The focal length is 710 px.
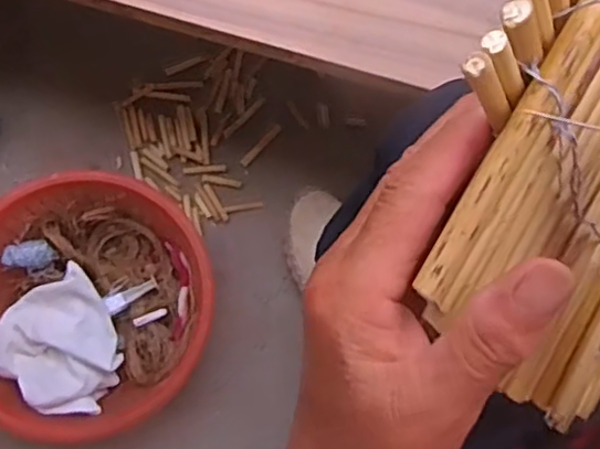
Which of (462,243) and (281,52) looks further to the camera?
(281,52)

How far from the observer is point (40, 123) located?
2.930 ft

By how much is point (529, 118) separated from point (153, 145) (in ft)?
2.352

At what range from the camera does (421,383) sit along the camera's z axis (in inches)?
7.80

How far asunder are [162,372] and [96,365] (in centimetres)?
6.8

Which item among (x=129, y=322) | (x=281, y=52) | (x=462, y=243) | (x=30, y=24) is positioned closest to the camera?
(x=462, y=243)

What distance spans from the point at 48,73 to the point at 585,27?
0.819 metres

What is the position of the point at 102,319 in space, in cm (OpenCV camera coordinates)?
(-20.8, 9.9, 78.7)

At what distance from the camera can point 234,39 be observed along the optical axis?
61.2cm

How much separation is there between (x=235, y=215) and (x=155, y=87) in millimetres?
191

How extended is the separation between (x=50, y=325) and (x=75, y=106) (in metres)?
0.273

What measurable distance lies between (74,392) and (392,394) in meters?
0.628

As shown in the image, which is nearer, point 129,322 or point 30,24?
point 129,322

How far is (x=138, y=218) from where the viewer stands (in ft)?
2.680

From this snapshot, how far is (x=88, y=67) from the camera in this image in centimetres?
89.2

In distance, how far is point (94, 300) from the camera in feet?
2.566

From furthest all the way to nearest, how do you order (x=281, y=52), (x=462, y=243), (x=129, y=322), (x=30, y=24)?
(x=30, y=24)
(x=129, y=322)
(x=281, y=52)
(x=462, y=243)

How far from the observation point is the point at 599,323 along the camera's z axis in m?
0.372

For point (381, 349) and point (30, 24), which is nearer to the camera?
point (381, 349)

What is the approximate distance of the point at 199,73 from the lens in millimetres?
881

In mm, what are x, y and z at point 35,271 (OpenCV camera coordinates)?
(-286, 49, 807)

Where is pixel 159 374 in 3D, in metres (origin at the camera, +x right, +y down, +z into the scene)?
(-0.147, 0.157, 0.783)

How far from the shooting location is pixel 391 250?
20.7 centimetres
